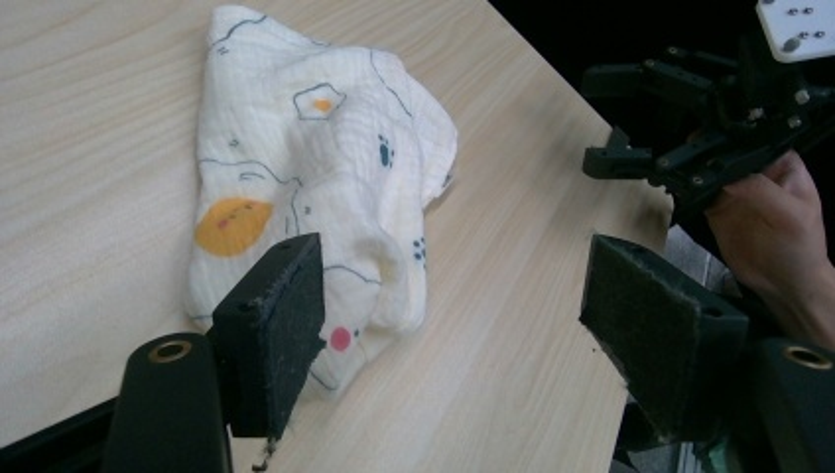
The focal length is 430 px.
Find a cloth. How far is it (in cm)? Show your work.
Pixel: (329, 135)
Opposite edges: (202, 187), (422, 229)
Size in pixels = √((422 - 202)² + (229 - 187)²) = 224 px
Actual size ≈ 10.3 cm
Distance from the camera = focal length · actual size / size in pixels = 430 · 10.3 / 224 = 19.8 cm
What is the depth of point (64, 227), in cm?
16.9
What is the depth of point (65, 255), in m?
0.165
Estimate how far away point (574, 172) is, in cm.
36.0
